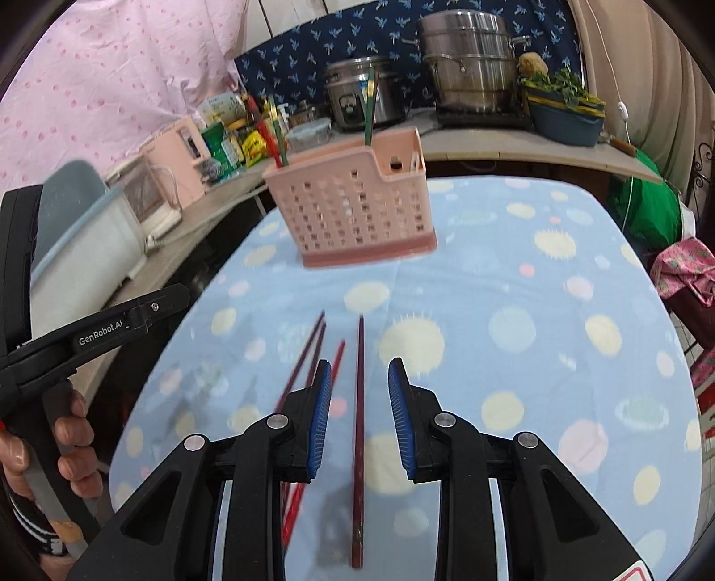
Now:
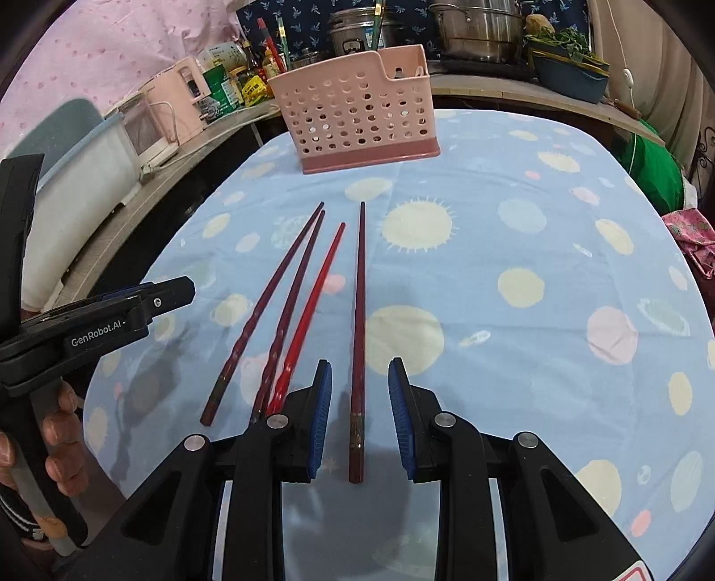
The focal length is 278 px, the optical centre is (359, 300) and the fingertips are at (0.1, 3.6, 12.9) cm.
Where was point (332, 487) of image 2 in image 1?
[337, 570]
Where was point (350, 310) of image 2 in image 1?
[351, 434]
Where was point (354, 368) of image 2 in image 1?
[355, 469]
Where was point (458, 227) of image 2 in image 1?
[450, 350]
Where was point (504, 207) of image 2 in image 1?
[496, 321]
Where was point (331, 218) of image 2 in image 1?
[332, 332]
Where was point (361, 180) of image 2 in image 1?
[360, 285]
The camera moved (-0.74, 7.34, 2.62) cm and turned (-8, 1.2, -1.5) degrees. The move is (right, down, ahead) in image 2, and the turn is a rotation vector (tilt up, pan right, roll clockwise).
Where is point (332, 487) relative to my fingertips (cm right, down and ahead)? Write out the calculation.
In image 1: (337, 570)
Lens distortion: too large to triangulate
Depth ≈ 12.6 cm
Right of the camera ≈ -1.5 cm
Down from the camera ≈ 10.2 cm
Offset = (right, down, depth) - fingertips = (-1.5, 10.2, 12.6) - (0.1, 3.6, 12.9) = (-1.6, 6.6, -0.3) cm
Between the fingers? no
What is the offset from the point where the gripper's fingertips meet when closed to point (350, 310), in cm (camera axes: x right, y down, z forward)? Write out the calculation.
In image 1: (351, 434)
Lens distortion: too large to triangulate
Depth ≈ 19.4 cm
Right of the camera = (x - centre x) · depth / focal length = (350 - 359) · 19.4 / 278 = -0.6 cm
Down from the camera = (y - centre y) · depth / focal length = (310 - 300) · 19.4 / 278 = 0.7 cm
Offset = (right, down, depth) - fingertips = (-0.6, 0.7, 19.4) - (0.1, 3.6, 12.9) = (-0.7, -2.9, 6.5) cm
Between the fingers? no
